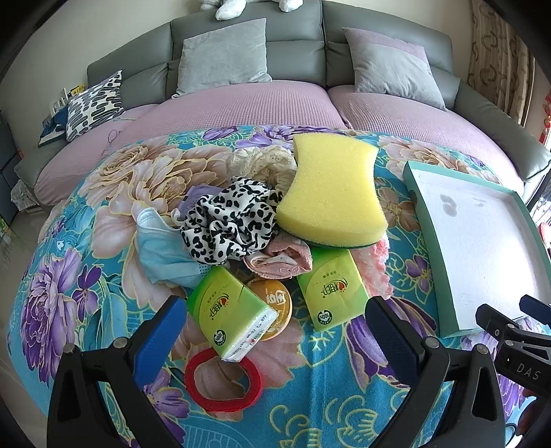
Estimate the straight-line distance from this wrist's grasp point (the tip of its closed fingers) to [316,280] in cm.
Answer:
4.0

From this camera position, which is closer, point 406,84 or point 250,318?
point 250,318

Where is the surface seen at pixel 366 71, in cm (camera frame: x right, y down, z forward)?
(33.5, -60.6, 54.2)

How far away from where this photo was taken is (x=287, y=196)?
0.458 ft

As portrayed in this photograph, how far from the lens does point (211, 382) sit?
132mm

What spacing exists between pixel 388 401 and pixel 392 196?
234 mm

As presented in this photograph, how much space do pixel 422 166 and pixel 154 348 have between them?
1.134 ft

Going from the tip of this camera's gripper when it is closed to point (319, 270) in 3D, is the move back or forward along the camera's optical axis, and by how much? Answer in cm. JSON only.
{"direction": "forward", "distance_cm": 2.7}

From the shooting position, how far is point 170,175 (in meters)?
0.291

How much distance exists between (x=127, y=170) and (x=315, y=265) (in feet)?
1.237

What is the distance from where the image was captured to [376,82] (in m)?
0.544

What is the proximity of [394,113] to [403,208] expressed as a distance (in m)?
0.399

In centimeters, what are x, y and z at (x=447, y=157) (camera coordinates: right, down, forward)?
(36.0, -16.6, 30.8)

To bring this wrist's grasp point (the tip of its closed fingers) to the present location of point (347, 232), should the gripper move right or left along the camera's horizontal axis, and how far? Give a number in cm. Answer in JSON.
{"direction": "right", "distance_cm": 4.7}

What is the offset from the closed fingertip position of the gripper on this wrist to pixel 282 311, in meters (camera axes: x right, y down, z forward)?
(0.006, 0.019, 0.019)

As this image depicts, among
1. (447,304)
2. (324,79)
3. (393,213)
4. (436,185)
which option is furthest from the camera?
(324,79)

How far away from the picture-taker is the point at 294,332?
0.514 ft

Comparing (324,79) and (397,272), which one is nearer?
(397,272)

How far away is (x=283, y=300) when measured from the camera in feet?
0.505

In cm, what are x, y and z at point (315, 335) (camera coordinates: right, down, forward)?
(3.3, 7.9, 15.6)

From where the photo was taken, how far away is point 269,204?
155mm

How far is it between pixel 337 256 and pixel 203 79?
0.842 meters

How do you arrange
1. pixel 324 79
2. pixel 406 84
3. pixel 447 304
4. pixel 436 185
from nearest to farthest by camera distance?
1. pixel 447 304
2. pixel 436 185
3. pixel 406 84
4. pixel 324 79

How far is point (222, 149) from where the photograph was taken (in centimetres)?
32.6

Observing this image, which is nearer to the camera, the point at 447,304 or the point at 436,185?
the point at 447,304

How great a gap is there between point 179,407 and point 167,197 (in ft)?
0.816

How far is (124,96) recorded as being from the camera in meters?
0.749
